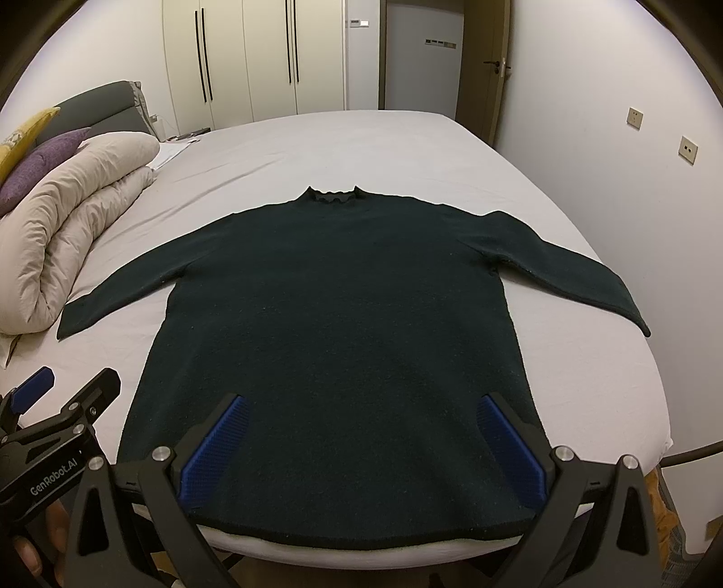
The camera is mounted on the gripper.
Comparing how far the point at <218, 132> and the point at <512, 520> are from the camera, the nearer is the point at <512, 520>.
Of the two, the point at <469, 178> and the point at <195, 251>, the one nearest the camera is the point at <195, 251>.
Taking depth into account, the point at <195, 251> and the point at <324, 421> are 14 inches apart.
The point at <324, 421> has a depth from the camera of 9 inches.
